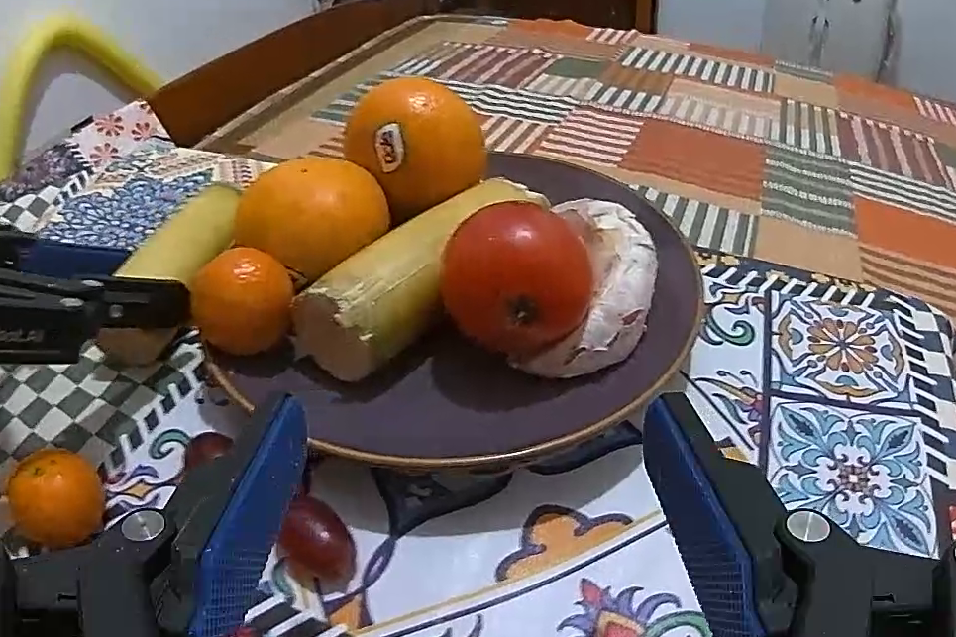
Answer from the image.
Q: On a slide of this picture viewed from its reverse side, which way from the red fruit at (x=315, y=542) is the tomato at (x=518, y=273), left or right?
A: Left.
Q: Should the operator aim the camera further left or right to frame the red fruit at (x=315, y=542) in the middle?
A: Left.
